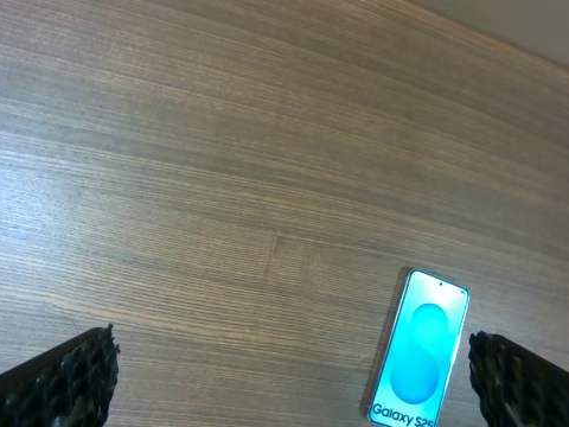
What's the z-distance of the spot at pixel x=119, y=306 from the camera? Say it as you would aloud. thirty-one centimetres
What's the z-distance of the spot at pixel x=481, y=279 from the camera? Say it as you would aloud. thirty-nine centimetres
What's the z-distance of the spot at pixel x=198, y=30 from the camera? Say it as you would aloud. thirty-six centimetres
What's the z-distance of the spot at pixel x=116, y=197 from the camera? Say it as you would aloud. thirty-two centimetres
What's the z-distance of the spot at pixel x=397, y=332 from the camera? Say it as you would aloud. thirty-six centimetres
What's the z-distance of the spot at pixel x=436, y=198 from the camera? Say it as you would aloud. thirty-nine centimetres
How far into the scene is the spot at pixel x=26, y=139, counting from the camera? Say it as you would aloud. thirty-one centimetres
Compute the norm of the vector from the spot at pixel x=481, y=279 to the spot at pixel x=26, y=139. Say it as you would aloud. forty-four centimetres
